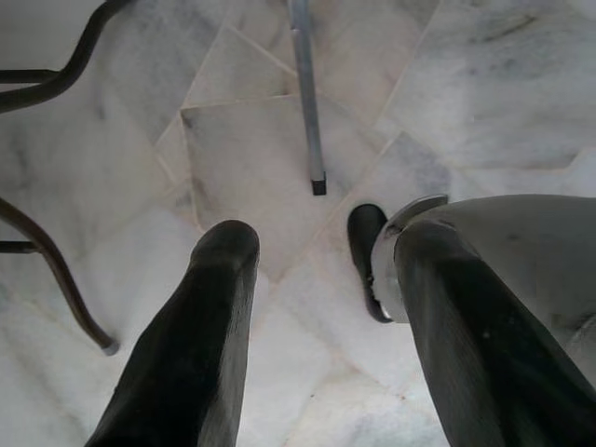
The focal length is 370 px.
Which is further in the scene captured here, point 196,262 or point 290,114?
point 290,114

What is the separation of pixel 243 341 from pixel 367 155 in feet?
1.729

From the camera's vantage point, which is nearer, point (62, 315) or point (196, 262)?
point (196, 262)

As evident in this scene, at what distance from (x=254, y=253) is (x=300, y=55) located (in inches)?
13.26

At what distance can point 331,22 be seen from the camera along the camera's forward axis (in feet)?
1.886

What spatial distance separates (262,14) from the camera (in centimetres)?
58.3

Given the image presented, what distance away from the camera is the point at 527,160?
564 mm

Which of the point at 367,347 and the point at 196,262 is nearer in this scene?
the point at 196,262

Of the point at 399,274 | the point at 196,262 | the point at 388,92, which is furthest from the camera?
the point at 388,92

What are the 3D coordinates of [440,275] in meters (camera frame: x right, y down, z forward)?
(0.028, 0.010, 0.075)

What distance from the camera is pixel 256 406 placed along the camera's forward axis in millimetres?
594

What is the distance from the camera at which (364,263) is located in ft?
1.855

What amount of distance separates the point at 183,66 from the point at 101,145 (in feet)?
0.607

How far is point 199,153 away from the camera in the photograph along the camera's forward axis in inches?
23.49

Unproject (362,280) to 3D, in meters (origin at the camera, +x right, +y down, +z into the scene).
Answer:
(0.098, 0.083, 0.581)

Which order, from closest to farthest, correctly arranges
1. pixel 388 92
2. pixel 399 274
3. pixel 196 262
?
pixel 196 262
pixel 399 274
pixel 388 92

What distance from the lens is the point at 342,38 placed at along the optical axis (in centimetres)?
57.5

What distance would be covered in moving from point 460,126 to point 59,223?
660 millimetres

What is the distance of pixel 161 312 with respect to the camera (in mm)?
66

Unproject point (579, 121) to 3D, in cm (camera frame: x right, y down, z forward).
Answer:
(42.1, -15.9, 55.7)

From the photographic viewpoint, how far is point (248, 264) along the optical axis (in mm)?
88

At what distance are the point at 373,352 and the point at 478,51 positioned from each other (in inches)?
19.23

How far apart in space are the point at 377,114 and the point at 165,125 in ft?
1.105
